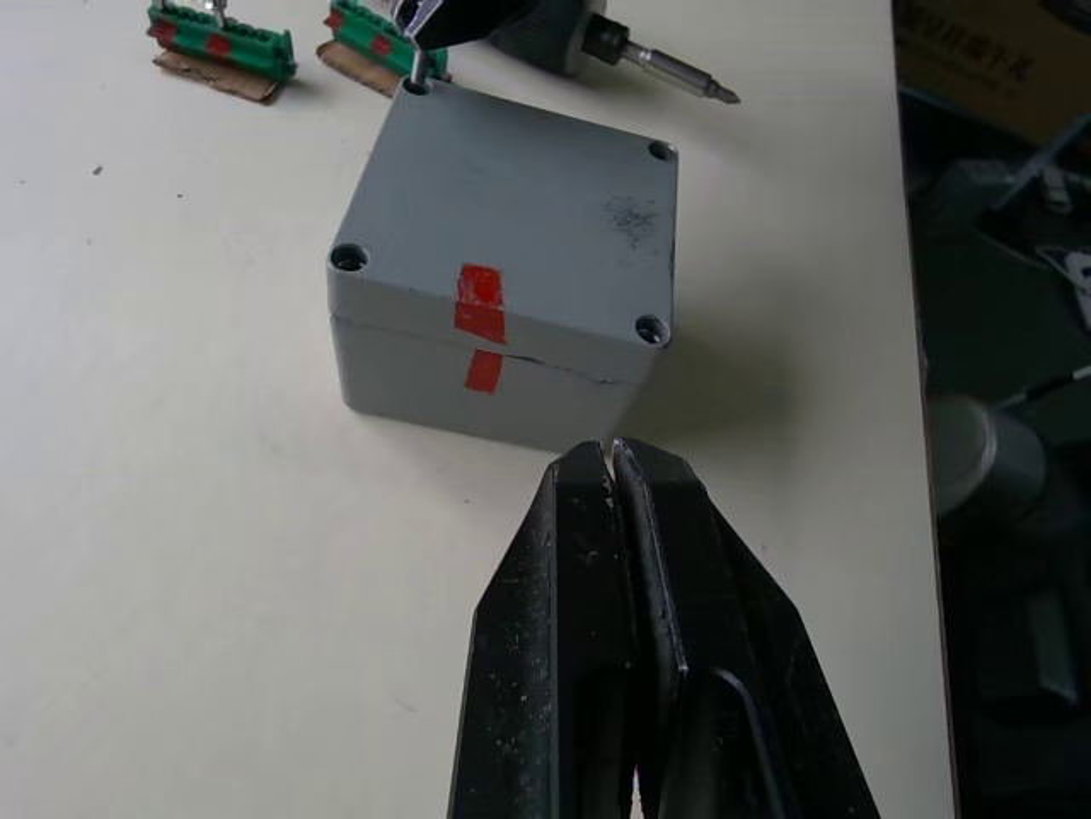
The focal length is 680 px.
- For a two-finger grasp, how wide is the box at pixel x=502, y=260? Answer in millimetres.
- Around 75 mm across.
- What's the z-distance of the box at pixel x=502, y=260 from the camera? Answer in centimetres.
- I'd estimate 15.0 cm.
